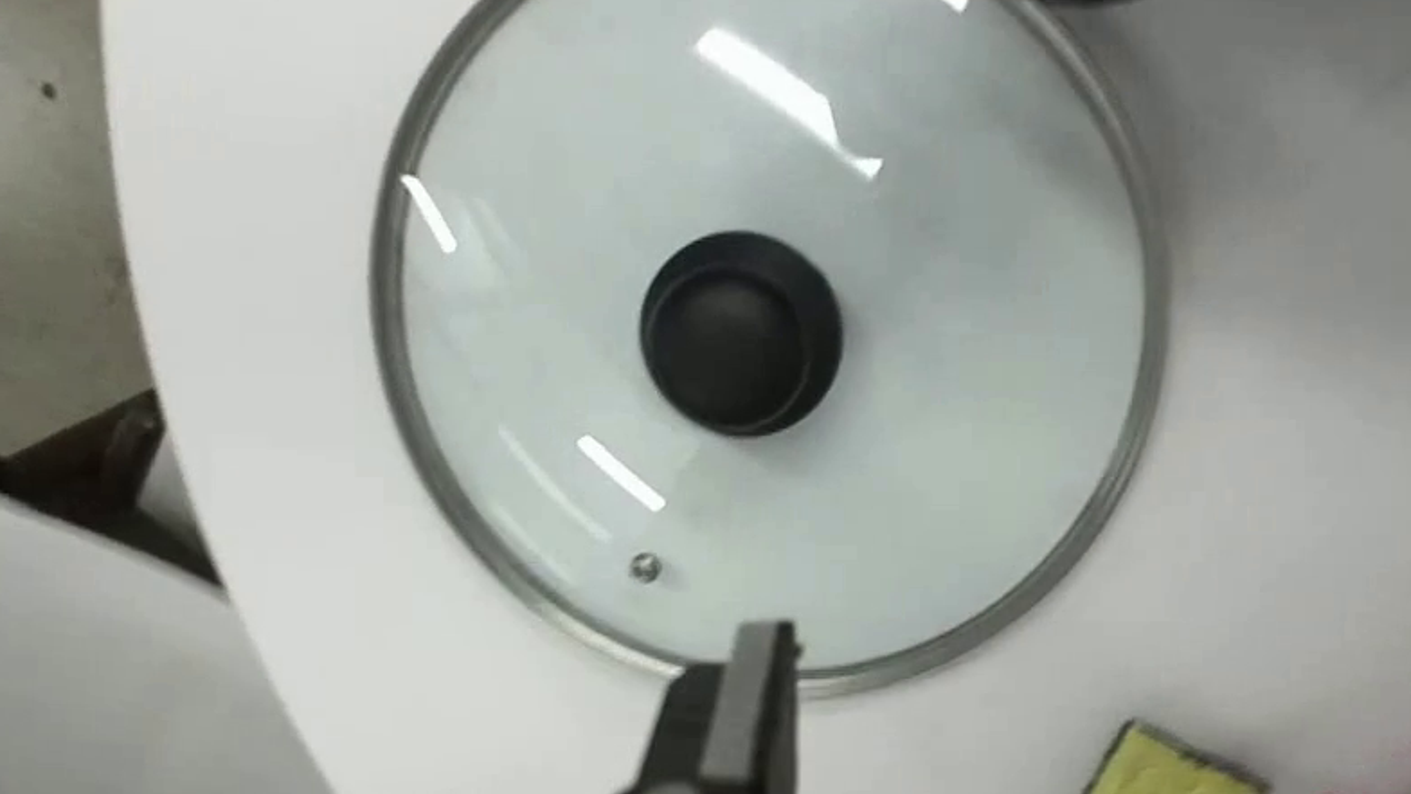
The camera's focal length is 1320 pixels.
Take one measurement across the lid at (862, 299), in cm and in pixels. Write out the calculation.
Physical size ~ 25.2 cm
Edges: (376, 229), (1161, 343)
Apparent size = sqrt((1161 - 376)**2 + (343 - 229)**2) = 793 px
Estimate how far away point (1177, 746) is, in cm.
44.2
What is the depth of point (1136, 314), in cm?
40.4
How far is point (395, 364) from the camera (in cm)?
43.6
